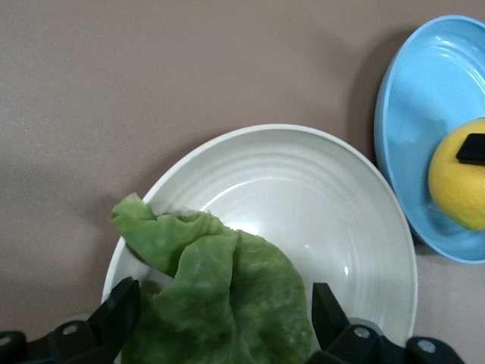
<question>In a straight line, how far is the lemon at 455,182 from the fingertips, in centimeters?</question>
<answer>about 16.9 cm</answer>
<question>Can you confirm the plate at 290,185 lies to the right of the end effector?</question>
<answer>yes</answer>
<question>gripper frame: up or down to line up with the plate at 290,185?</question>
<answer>up</answer>
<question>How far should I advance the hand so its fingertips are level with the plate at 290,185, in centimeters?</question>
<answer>about 2.8 cm</answer>
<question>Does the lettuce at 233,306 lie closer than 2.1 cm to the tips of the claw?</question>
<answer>yes</answer>
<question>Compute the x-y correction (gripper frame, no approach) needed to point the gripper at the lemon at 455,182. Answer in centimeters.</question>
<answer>15.3 cm to the right and 6.1 cm up</answer>
